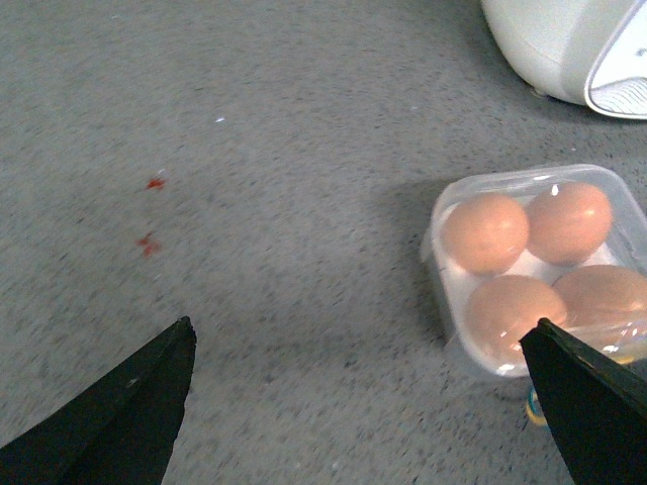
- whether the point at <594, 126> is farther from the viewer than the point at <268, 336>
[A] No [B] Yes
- [B] Yes
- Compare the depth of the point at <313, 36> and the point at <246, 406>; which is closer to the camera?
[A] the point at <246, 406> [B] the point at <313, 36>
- [A] the point at <246, 406>
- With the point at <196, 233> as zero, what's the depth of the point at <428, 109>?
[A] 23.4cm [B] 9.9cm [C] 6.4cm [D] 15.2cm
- [C] 6.4cm
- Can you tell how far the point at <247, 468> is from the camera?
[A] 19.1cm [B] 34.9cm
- [A] 19.1cm
